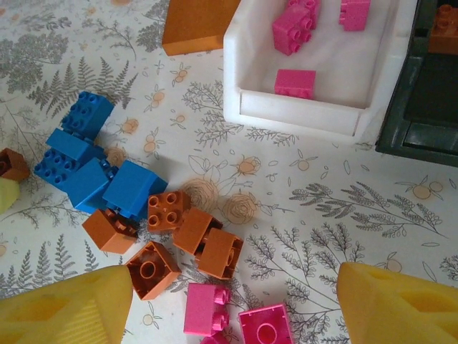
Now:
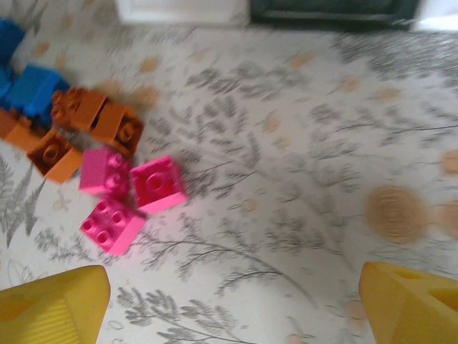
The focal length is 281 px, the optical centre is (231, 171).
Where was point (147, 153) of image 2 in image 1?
[247, 278]
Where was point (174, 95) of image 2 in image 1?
[277, 210]
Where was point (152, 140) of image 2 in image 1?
[252, 261]
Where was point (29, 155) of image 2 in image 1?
[126, 266]
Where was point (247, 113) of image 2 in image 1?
[362, 250]
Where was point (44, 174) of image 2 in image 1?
[142, 296]
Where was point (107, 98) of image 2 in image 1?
[213, 220]
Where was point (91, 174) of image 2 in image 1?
[197, 315]
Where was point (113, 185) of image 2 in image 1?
[220, 329]
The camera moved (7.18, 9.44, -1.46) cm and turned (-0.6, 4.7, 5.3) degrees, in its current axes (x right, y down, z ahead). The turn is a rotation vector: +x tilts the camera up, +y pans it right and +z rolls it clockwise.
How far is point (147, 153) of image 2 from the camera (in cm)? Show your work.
Same point in image 1: (247, 278)
Lens distortion: small
Corrected for the turn = (247, 278) rotated by (0.6, -4.7, -5.3) degrees = (234, 274)
Shift in y = 274 − 153 = 121 px
Pixels from centre = 274 − 171 = 103 px
Depth = (focal length × move down − pixels from centre × move ahead) / shift = (281 × 9.44 − 103 × (-1.46)) / 121 = (2652.64 − (-150.38)) / 121 = 2803.02 / 121 = 23.2 cm
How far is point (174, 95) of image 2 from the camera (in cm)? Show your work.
Same point in image 1: (277, 210)
Lens distortion: small
Corrected for the turn = (277, 210) rotated by (0.6, -4.7, -5.3) degrees = (257, 203)
Shift in y = 203 − 95 = 108 px
Pixels from centre = 203 − 171 = 32 px
Depth = (focal length × move down − pixels from centre × move ahead) / shift = (281 × 9.44 − 32 × (-1.46)) / 108 = (2652.64 − (-46.72)) / 108 = 2699.36 / 108 = 25.0 cm
